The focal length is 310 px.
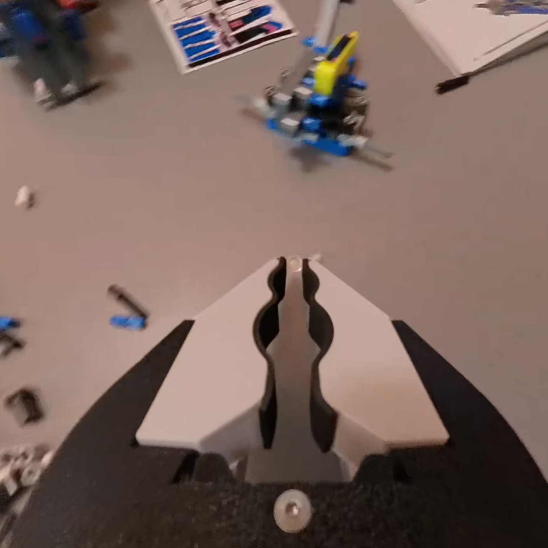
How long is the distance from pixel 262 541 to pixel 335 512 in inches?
0.47

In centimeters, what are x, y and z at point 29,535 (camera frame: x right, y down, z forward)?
(-3.9, 4.2, 5.0)

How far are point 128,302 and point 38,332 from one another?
0.159ft

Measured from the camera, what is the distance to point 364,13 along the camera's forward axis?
238mm

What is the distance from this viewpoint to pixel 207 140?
8.13 inches

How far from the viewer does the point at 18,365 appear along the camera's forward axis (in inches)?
6.43

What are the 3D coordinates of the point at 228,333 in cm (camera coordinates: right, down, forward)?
(-1.3, 1.8, 9.2)

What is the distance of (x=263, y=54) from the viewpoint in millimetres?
230

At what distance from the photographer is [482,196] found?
0.586 feet

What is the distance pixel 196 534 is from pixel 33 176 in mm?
227

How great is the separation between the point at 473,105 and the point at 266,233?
0.161 meters

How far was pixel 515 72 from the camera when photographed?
0.688ft

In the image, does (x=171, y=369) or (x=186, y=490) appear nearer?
(x=186, y=490)

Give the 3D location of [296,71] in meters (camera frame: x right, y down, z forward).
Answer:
(0.013, -0.102, 0.168)

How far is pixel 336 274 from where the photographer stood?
0.169 meters

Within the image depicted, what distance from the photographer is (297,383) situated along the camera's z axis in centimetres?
15.0

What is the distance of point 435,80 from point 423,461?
24.0 centimetres

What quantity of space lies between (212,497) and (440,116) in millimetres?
236

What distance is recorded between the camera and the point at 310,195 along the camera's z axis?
0.187m
